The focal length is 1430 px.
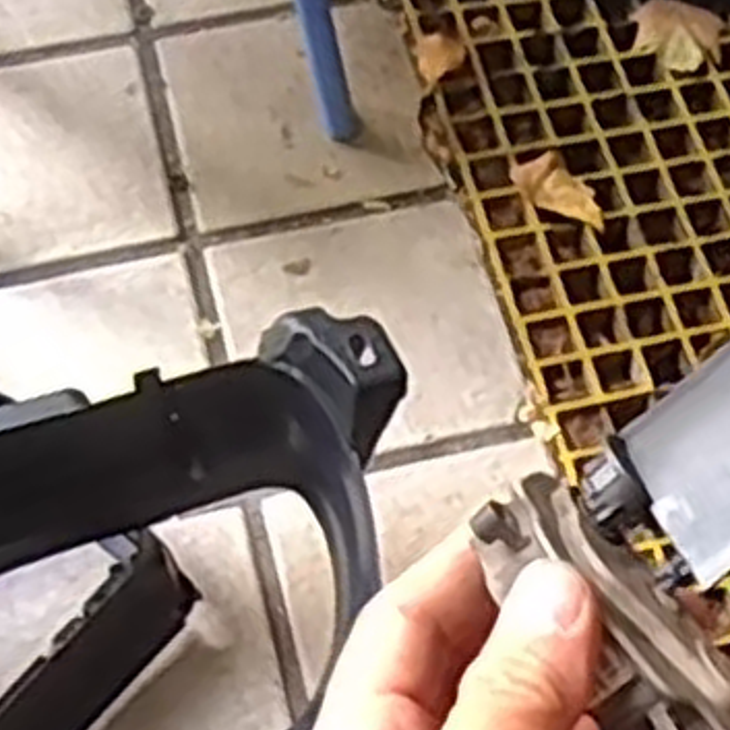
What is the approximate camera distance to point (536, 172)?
1119 millimetres

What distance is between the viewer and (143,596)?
2.948 ft

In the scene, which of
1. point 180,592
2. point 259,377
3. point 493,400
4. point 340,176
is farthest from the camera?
point 340,176

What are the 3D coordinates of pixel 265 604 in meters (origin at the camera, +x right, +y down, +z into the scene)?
(-0.065, 0.158, 0.944)

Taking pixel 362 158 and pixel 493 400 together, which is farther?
pixel 362 158

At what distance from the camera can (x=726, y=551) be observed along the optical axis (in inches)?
11.83

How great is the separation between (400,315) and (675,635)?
744 millimetres

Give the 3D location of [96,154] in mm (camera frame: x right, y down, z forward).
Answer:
(-209, -165, 1142)

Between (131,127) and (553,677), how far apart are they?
930mm

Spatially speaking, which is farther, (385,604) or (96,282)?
(96,282)

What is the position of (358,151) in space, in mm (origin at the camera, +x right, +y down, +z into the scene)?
(-4, -168, 1138)

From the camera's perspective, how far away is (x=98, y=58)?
119.2 centimetres

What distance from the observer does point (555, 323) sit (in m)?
1.057

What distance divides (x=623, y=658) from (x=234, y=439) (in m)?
0.537

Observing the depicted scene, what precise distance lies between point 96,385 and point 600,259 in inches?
15.30

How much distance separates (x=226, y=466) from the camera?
0.833 meters

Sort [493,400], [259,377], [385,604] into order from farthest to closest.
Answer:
1. [493,400]
2. [259,377]
3. [385,604]

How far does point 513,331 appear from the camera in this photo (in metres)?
1.047

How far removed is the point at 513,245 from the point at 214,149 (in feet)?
0.816

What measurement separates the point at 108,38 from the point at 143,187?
0.159 metres

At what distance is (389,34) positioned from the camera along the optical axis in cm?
119.8

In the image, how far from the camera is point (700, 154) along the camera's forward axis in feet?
3.782

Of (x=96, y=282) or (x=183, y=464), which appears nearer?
(x=183, y=464)
